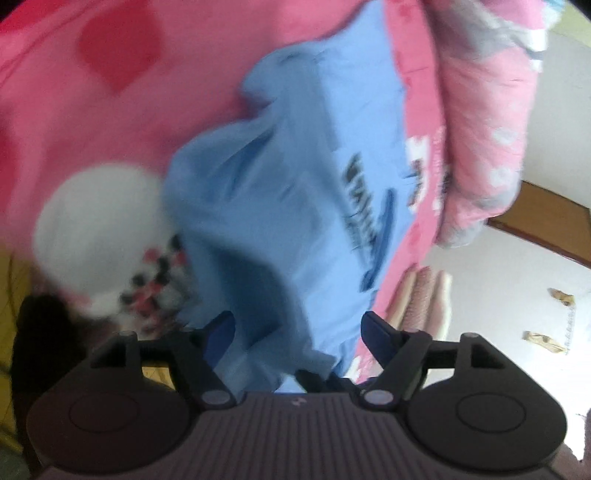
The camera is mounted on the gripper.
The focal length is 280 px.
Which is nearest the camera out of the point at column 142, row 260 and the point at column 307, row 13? The point at column 142, row 260
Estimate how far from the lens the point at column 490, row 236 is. 71.7 inches
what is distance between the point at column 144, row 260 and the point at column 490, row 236 91.6 inches
